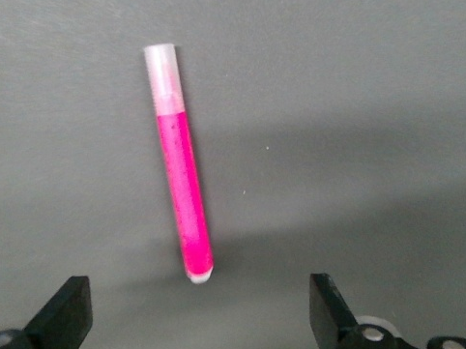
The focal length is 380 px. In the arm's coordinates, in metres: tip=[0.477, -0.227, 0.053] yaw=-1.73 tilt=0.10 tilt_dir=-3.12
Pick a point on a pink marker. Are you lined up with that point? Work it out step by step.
Pink marker: pixel (160, 59)
Spot straight below the gripper: (205, 249)
Gap right in the image ≈ -0.021 m
Gap up in the image ≈ 0.106 m
Image right, in the arm's axes = (cos(yaw), sin(yaw)) = (cos(-1.73), sin(-1.73)) = (-0.159, -0.987)
Image up, in the arm's axes = (-sin(yaw), cos(yaw)) = (0.987, -0.159)
Move = gap right × image right + gap up × image up = -0.021 × (-0.159, -0.987) + 0.106 × (0.987, -0.159) = (0.108, 0.004) m
New position = tip + move = (0.477, -0.227) + (0.108, 0.004) = (0.585, -0.223) m
Length of the move = √(0.108² + 0.004²) = 0.108 m
Lined up (within 0.02 m)? 0.108 ≥ 0.02, so no
